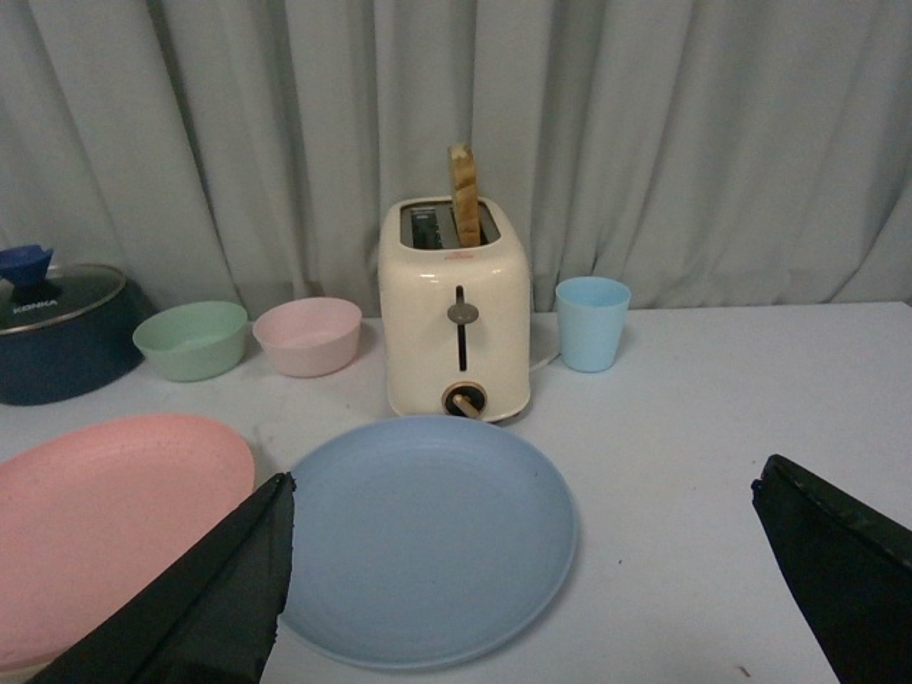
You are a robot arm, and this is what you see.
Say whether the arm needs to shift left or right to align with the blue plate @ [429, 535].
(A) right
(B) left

(B) left

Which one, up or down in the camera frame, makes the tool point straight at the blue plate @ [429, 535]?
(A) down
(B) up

(A) down

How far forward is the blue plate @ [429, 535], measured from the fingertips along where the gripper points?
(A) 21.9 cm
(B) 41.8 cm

(A) 21.9 cm

